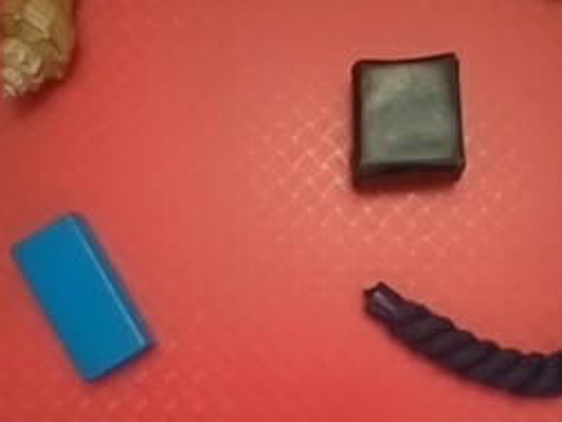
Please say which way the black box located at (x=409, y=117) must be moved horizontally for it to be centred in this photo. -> Left.
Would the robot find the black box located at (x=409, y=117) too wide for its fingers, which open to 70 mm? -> Nope.
